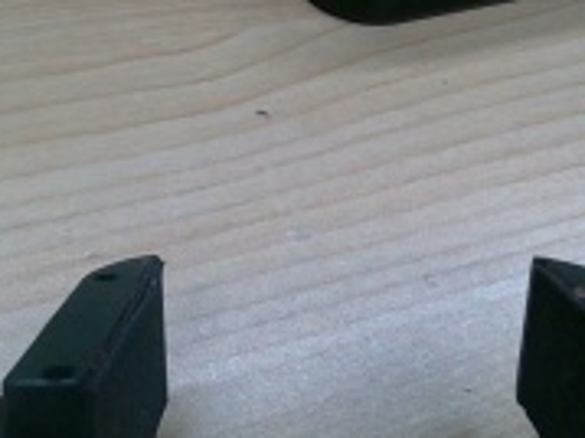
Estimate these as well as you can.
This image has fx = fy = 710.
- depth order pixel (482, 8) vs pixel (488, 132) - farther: pixel (482, 8)
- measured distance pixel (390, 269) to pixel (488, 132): 4 cm
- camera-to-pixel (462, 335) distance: 12 cm
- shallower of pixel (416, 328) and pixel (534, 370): pixel (534, 370)
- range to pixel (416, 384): 12 cm
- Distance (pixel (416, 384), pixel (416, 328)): 1 cm
